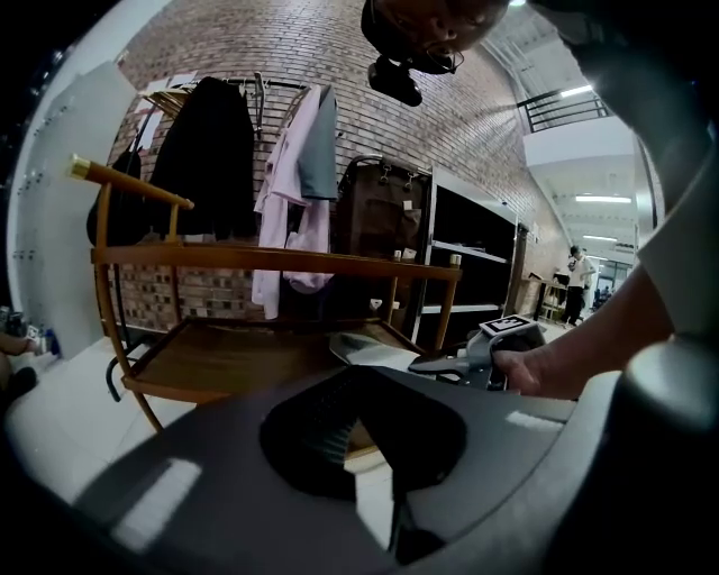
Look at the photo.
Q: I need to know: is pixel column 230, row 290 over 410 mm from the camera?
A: Yes.
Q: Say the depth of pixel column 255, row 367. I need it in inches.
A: About 11.9 in.
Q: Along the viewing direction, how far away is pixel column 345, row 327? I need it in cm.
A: About 52.9 cm.
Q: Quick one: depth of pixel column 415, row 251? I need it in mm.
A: About 639 mm.
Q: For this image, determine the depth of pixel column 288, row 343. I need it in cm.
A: About 41.0 cm.
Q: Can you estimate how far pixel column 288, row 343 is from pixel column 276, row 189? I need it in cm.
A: About 42.5 cm.
